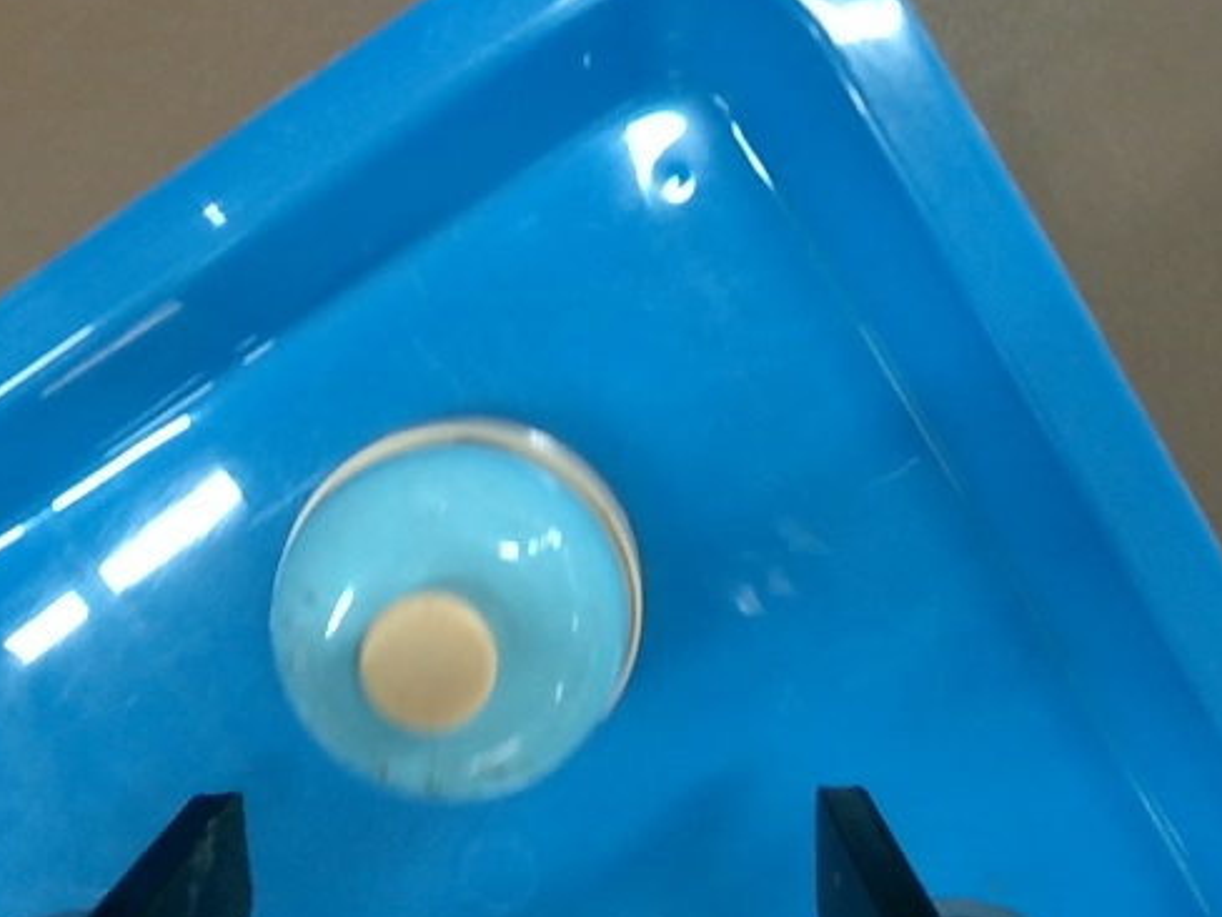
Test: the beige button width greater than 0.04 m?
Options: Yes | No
No
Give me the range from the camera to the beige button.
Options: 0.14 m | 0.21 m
0.14 m
